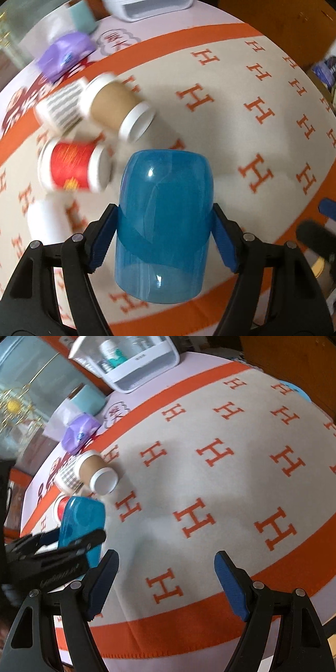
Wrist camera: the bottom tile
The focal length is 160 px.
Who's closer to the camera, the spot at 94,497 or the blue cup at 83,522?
The blue cup at 83,522.
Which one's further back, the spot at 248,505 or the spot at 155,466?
The spot at 155,466.
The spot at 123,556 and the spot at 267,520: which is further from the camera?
The spot at 123,556.
